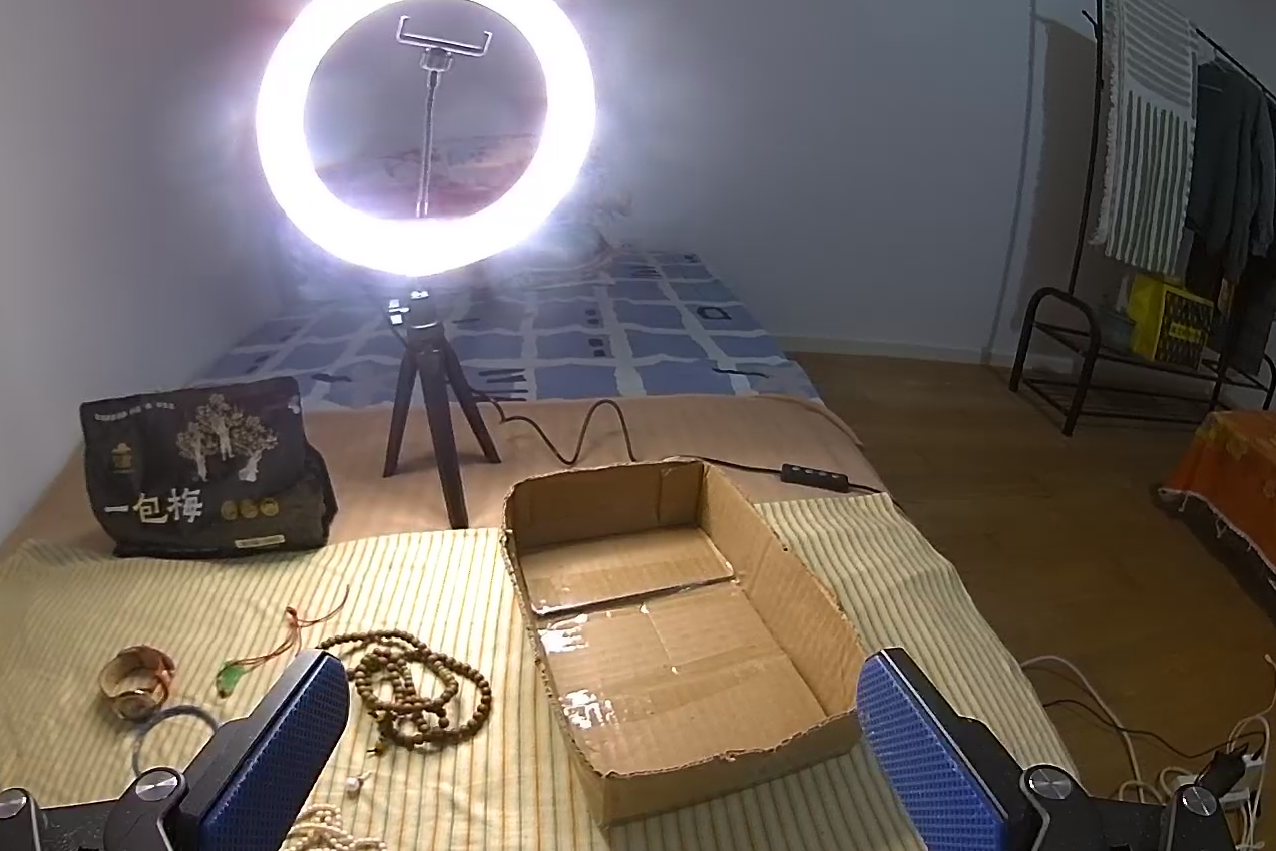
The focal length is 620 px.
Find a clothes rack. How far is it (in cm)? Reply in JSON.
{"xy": [1080, 344], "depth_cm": 140.7}
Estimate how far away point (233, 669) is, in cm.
36.2
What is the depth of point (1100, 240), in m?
1.264
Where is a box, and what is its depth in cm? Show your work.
Location: (696, 661)
Edge pixels: (539, 663), (816, 578)
Span in the image = √((816 - 539)² + (663 - 578)²) = 290 px
Actual span ≈ 18.7 cm
Distance = focal length · actual span / span in the image = 620 · 18.7 / 290 = 40.0 cm
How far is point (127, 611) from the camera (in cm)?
39.2
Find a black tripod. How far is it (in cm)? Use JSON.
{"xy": [428, 353], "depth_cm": 49.8}
